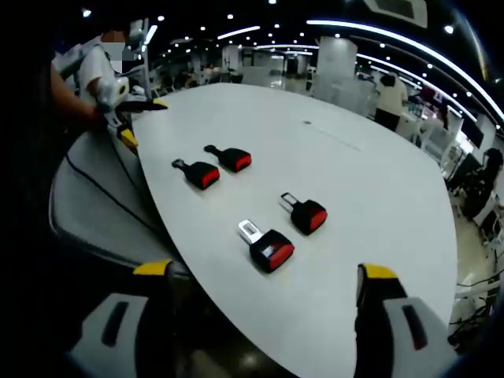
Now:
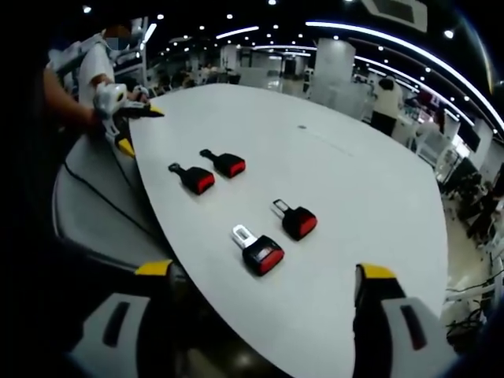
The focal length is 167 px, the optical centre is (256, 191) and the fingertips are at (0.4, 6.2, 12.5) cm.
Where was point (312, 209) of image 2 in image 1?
[321, 202]
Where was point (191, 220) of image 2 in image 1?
[196, 216]
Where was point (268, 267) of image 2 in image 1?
[277, 263]
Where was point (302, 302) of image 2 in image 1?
[314, 299]
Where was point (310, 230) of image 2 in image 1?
[320, 224]
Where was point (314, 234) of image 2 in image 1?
[324, 228]
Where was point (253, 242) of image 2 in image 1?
[260, 238]
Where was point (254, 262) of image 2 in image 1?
[262, 258]
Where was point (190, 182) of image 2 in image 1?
[194, 177]
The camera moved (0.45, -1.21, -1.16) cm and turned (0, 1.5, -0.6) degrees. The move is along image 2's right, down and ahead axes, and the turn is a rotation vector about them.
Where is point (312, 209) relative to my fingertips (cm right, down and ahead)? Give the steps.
In image 1: (321, 202)
Lens distortion: small
Corrected for the turn = (321, 202) rotated by (0, -1.5, 0.6) degrees = (316, 203)
Parallax in y = 203 − 209 = -6 px, too small to triangulate
Depth by eye ≈ 32.3 cm
Right of the camera ≈ 11.2 cm
Down from the camera ≈ 3.6 cm
Offset = (right, down, depth) − fingertips = (11.2, 3.6, 32.3) − (0.4, 6.2, 12.5) = (10.8, -2.6, 19.8) cm
Between the fingers? no
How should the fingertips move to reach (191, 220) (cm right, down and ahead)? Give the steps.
In image 1: (196, 216)
Lens distortion: small
Corrected for the turn = (196, 216) rotated by (0, -1.5, 0.6) degrees = (191, 216)
Parallax in y = 216 − 220 = -4 px, too small to triangulate
Depth by eye ≈ 28.7 cm
Right of the camera ≈ -12.0 cm
Down from the camera ≈ 5.3 cm
Offset = (right, down, depth) − fingertips = (-12.0, 5.3, 28.7) − (0.4, 6.2, 12.5) = (-12.4, -0.9, 16.2) cm
Between the fingers? no
